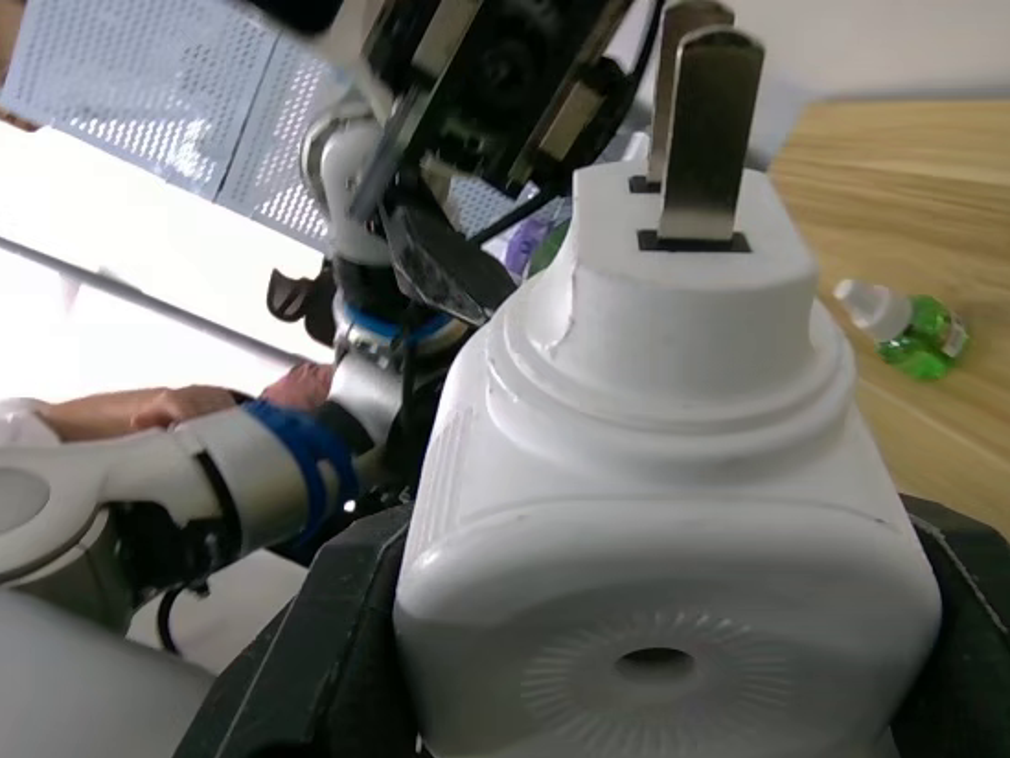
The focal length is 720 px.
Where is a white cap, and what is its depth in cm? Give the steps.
Position in the image: (880, 311)
Opposite edges: (835, 288), (906, 327)
Size in the image = √((906 − 835)² + (327 − 288)²) = 81 px
Real size ≈ 4.8 cm
Distance from the camera = focal length × real size ÷ size in the image = 720 × 4.8 ÷ 81 = 42.7 cm
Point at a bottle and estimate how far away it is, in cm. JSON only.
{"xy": [920, 335], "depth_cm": 43.0}
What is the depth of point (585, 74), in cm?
19.0
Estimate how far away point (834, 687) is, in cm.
7.6
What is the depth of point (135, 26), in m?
1.07
